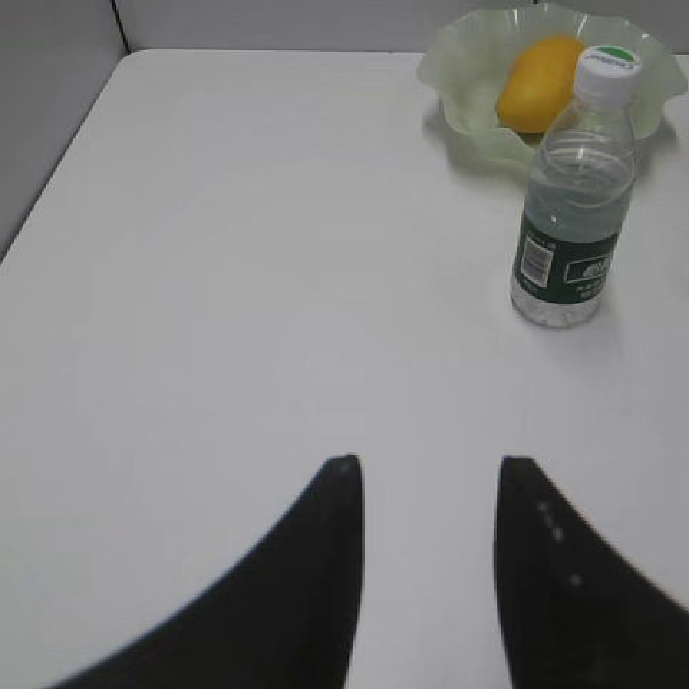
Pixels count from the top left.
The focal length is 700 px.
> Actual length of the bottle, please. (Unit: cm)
16.9 cm
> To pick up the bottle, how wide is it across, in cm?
5.5 cm
